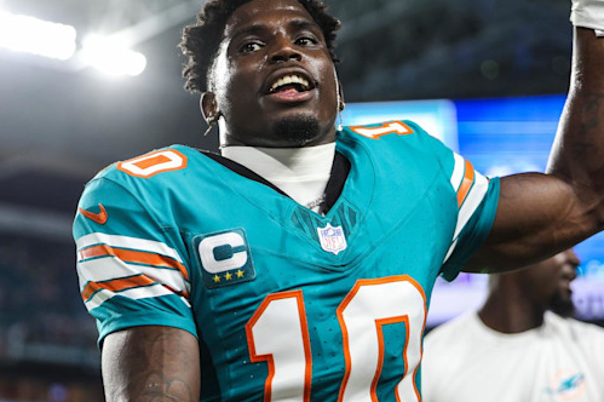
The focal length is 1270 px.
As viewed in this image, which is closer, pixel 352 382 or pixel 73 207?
pixel 352 382

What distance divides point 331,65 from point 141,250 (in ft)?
2.01

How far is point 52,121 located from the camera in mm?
16703

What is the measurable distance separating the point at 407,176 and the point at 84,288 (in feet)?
2.23

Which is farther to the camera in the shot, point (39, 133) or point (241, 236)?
point (39, 133)

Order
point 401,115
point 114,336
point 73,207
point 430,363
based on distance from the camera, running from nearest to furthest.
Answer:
point 114,336
point 430,363
point 401,115
point 73,207

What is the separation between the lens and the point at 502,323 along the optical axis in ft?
14.0

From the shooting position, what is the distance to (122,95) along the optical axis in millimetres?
16228

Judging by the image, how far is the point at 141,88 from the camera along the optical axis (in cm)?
1608

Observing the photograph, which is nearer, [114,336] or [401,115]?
[114,336]

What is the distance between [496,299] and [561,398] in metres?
0.47

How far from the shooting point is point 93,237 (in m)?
2.28

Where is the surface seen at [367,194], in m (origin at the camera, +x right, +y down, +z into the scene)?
(0.13, -0.01, 2.47)

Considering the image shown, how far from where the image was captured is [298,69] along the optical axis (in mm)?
2501

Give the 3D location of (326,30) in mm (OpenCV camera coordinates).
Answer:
(55, -385, 2869)

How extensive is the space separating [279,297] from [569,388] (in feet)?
6.53

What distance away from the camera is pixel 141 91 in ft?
52.9

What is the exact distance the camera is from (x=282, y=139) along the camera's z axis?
98.7 inches

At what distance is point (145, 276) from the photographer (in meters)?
2.22

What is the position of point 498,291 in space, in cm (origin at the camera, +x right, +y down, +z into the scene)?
(67, 31, 433)

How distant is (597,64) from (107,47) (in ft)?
41.5

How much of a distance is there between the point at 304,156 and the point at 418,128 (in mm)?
349

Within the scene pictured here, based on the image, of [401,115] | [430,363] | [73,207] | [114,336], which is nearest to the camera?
[114,336]
